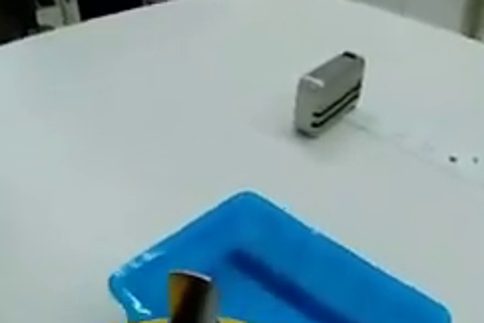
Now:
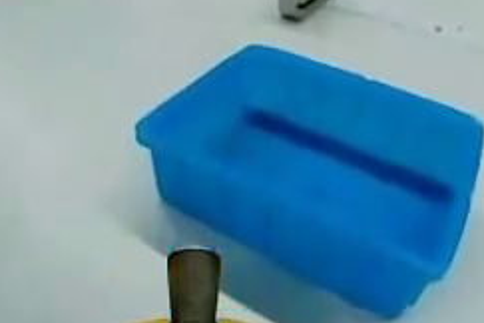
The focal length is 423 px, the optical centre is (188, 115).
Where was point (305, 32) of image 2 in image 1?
[314, 155]
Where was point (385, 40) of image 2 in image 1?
[394, 171]
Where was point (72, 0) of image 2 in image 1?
[96, 73]
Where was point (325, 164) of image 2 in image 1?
[293, 319]
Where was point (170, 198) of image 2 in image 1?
out of view
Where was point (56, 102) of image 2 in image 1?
[57, 199]
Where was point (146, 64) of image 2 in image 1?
[150, 171]
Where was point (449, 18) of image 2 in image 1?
[467, 145]
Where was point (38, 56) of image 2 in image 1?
[50, 138]
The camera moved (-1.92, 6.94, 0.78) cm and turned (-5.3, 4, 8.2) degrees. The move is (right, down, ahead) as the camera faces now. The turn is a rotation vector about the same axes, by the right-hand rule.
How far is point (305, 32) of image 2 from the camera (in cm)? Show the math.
Match in image 1: (314, 155)
Lens distortion: too large to triangulate
Estimated depth ≈ 42.0 cm
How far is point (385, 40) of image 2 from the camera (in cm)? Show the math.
Match in image 1: (394, 171)
Lens distortion: too large to triangulate
Estimated depth ≈ 40.0 cm
